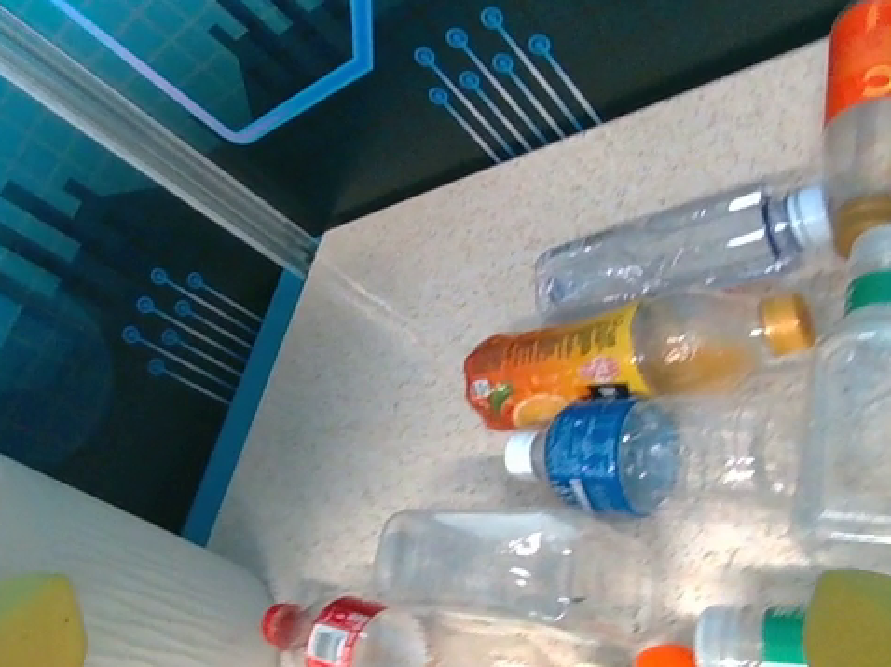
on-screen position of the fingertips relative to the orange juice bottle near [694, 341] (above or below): below
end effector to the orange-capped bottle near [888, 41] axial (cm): 34.9
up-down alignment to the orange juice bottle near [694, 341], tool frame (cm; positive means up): -10.1
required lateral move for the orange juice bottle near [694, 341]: right
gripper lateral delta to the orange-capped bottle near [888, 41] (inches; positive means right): 9.5
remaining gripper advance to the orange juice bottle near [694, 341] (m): 0.281
